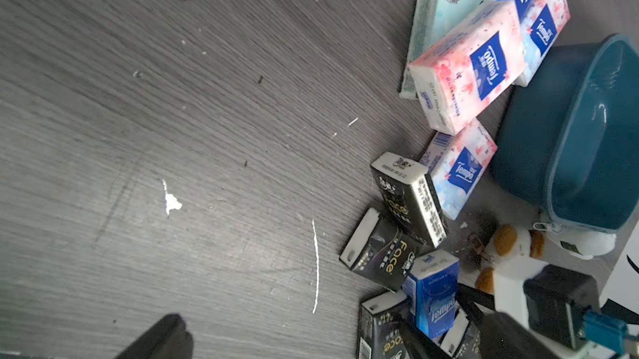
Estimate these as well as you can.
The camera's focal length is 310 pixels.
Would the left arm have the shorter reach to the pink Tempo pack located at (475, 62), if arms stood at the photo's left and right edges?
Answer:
no
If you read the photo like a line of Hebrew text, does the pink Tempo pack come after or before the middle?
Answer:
before
